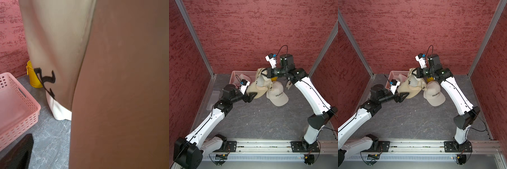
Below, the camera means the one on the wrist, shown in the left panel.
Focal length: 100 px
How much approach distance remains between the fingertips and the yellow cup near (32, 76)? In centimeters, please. About 37.3cm, forward only.
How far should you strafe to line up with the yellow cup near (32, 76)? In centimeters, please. Close to 18.8cm left.
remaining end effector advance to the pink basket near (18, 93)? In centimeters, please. Around 30.5cm forward.
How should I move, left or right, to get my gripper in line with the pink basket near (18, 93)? From what I can see, left.
